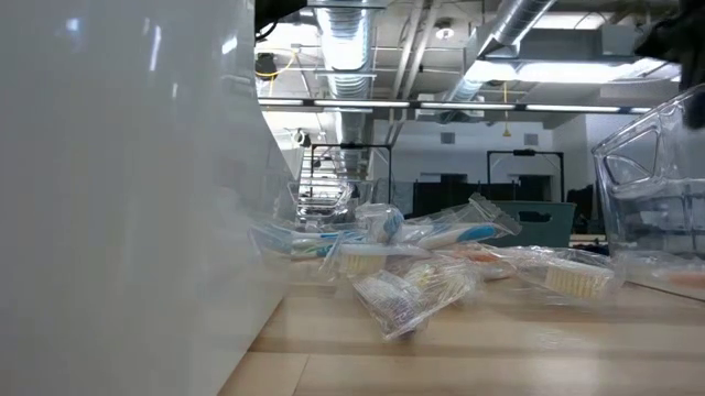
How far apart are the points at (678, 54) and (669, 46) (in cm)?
1.0
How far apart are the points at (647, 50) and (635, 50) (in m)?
0.012
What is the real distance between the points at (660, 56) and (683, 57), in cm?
1.8
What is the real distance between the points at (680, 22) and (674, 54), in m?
0.037
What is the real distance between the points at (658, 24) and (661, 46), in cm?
3.8
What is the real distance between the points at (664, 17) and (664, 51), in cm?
3.9
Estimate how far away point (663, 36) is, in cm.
31.8
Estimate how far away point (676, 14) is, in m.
0.291
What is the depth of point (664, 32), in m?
0.311
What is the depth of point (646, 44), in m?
0.308
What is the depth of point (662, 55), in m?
0.320
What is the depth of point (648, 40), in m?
0.302
